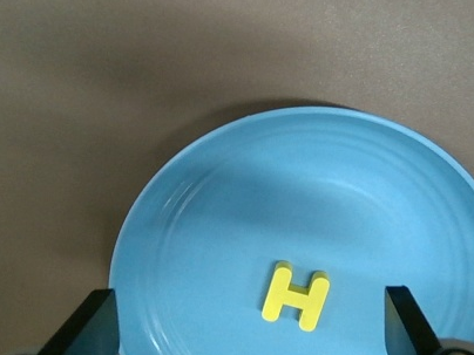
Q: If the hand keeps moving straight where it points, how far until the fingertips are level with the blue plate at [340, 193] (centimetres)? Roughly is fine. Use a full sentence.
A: For the fingertips to be even with the blue plate at [340, 193], the arm must advance 7cm.
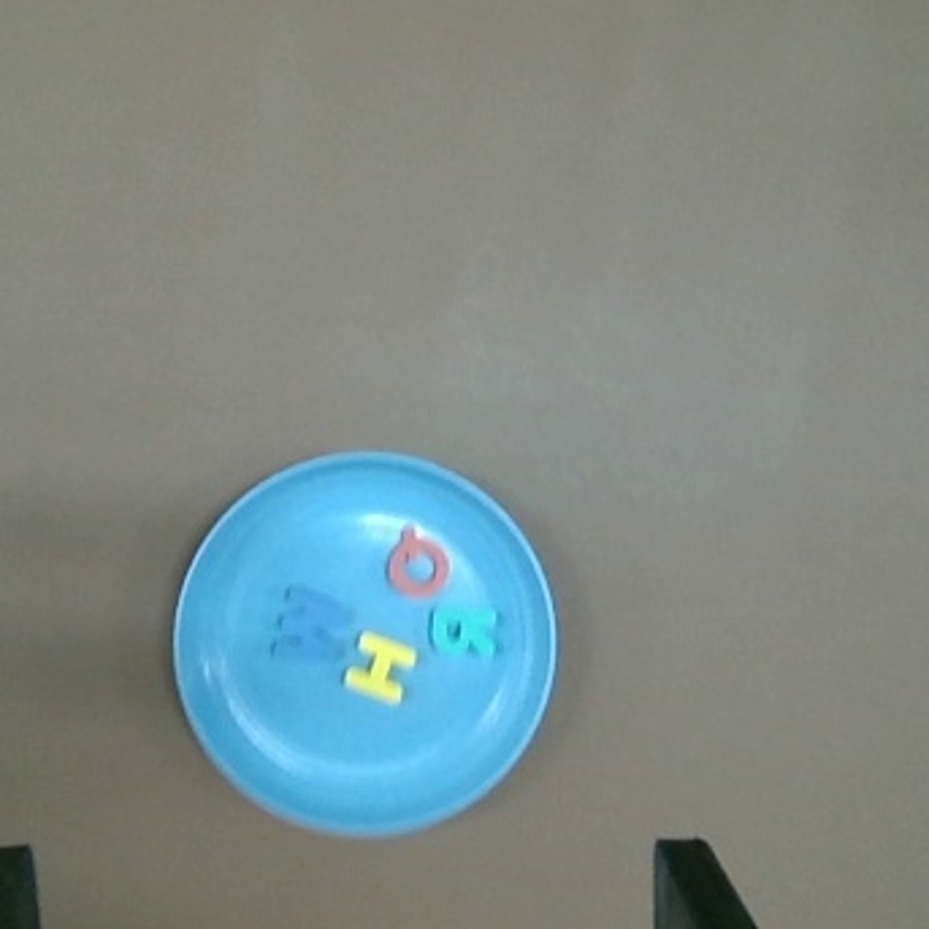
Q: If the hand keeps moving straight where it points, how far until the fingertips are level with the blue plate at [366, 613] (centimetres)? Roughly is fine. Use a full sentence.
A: For the fingertips to be even with the blue plate at [366, 613], the arm must advance 39cm.
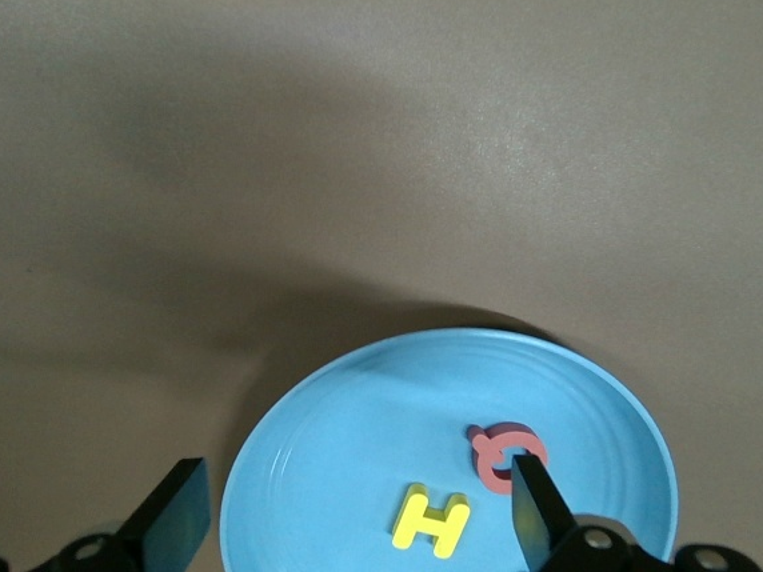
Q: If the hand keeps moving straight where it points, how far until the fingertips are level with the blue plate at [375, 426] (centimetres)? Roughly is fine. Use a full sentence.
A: For the fingertips to be even with the blue plate at [375, 426], the arm must advance 6cm.
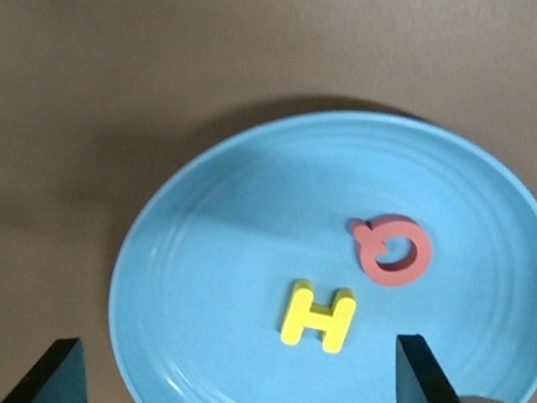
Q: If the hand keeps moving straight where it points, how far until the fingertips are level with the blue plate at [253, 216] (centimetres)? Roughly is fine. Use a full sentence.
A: For the fingertips to be even with the blue plate at [253, 216], the arm must advance 7cm.
